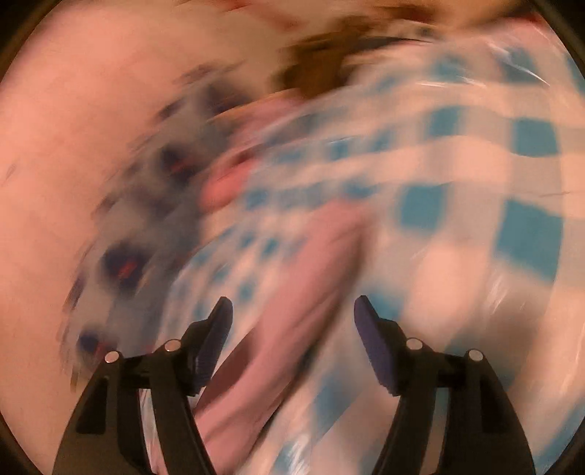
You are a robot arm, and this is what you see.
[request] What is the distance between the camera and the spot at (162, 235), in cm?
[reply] Looks like 82.5 centimetres.
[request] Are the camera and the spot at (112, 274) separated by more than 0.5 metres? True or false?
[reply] true
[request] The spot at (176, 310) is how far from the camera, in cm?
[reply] Close to 57.3 centimetres.
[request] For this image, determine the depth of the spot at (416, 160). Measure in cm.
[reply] I'd estimate 19.2 centimetres.
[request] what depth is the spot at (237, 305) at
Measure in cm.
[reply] 44.8 centimetres or so.
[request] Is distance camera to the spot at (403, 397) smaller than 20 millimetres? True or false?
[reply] false
